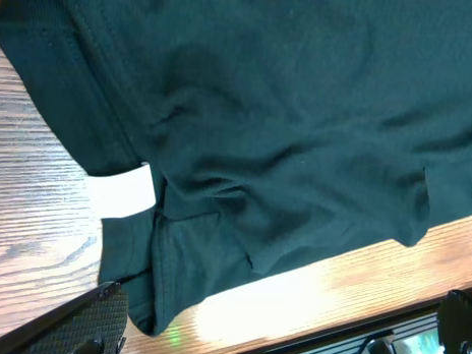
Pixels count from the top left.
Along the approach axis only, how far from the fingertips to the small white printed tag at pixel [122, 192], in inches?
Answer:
3.7 inches
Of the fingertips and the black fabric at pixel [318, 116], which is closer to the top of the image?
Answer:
the black fabric at pixel [318, 116]
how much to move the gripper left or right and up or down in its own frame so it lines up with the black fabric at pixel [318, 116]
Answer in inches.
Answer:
right by 0.8 inches, up by 0.8 inches
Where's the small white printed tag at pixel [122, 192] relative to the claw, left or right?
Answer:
left
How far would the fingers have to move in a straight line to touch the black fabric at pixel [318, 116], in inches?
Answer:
5.3 inches
